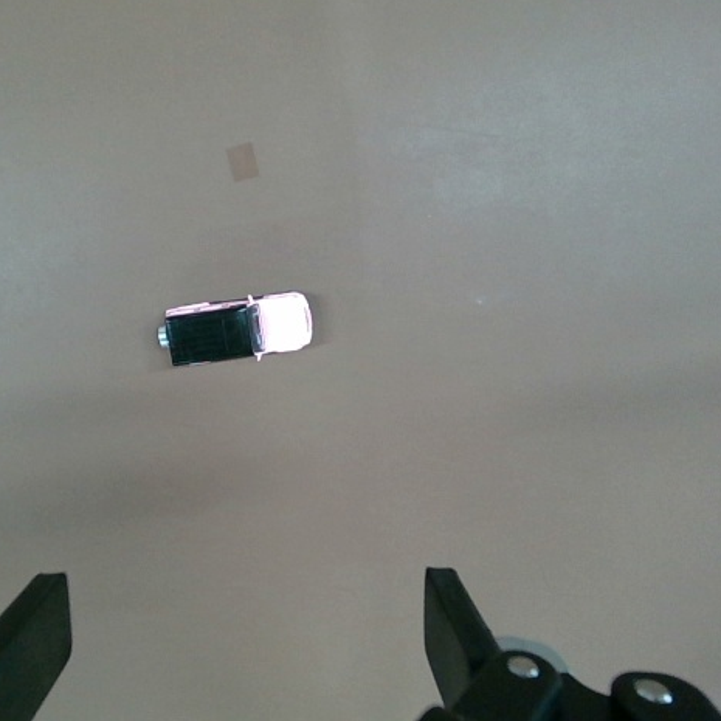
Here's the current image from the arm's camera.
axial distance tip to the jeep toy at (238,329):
36.0 centimeters
